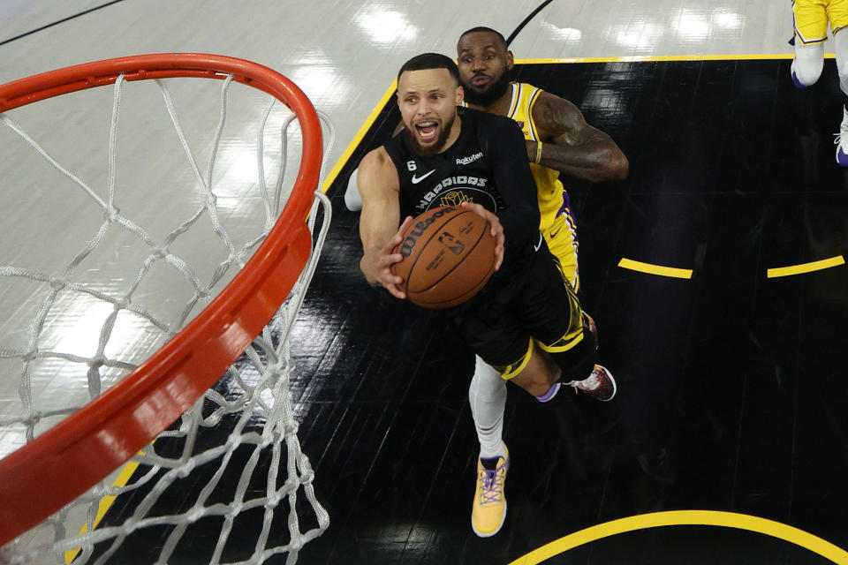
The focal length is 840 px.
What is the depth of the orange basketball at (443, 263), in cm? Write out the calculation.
Opposite edges: (392, 267), (494, 267)
Actual size ≈ 29.3 cm
Size in pixels = 494 - 392 = 102 px
Distance from the camera = focal length × actual size / size in pixels = 840 × 29.3 / 102 = 241.3 cm
